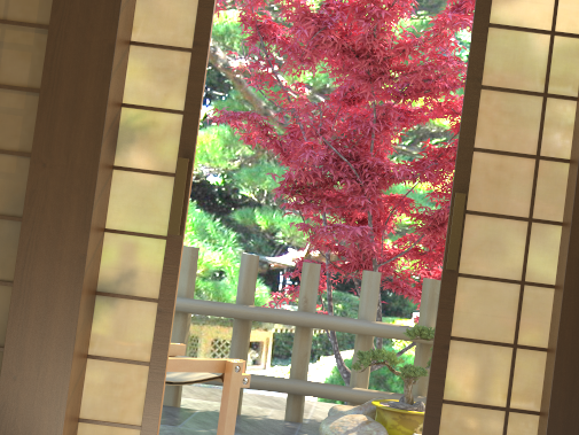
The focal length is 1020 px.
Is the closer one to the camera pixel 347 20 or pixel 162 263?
pixel 162 263

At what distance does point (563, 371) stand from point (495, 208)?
2.26ft

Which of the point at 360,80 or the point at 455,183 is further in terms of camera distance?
the point at 360,80

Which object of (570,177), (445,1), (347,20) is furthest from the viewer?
(445,1)

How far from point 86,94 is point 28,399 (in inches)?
45.7

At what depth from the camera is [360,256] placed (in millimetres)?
7102

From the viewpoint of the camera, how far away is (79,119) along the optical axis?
3.92 meters

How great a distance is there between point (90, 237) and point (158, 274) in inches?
12.8

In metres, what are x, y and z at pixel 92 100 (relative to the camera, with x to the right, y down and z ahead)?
(-0.74, -0.44, 3.92)

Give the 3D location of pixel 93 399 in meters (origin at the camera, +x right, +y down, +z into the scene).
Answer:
(-0.76, 0.72, 4.08)

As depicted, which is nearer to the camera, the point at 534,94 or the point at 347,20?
the point at 534,94

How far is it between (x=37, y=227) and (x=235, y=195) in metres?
6.23

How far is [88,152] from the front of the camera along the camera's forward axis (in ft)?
12.8

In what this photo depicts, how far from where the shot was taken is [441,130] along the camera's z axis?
33.4ft

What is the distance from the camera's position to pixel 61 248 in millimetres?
3905

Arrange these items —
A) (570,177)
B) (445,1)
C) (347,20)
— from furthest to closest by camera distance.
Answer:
(445,1) → (347,20) → (570,177)

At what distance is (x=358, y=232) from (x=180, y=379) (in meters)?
2.00

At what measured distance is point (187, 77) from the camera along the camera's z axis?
13.4 feet

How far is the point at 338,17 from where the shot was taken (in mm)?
6797

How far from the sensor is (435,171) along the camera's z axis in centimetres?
696

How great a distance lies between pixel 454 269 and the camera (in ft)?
12.8

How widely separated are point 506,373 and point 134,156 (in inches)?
66.9

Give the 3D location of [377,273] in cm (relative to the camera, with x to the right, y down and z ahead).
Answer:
(57, 37, 659)
